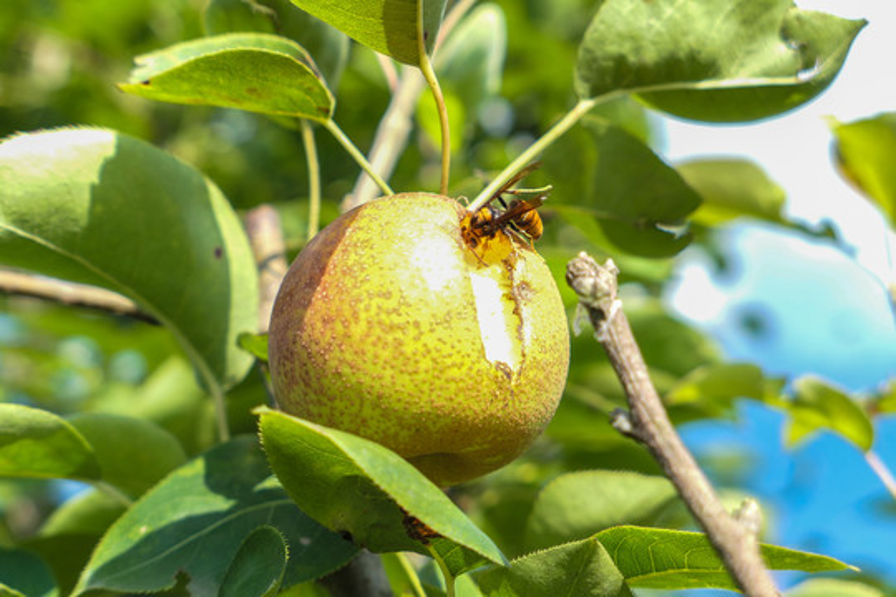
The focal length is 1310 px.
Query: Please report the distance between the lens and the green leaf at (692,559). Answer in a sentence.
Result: The depth is 33 centimetres.
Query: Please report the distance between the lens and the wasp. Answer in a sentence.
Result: The depth is 33 centimetres.
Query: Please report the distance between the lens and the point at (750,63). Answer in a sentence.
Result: The depth is 41 centimetres.
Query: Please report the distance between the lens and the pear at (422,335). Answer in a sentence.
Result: The depth is 31 centimetres.
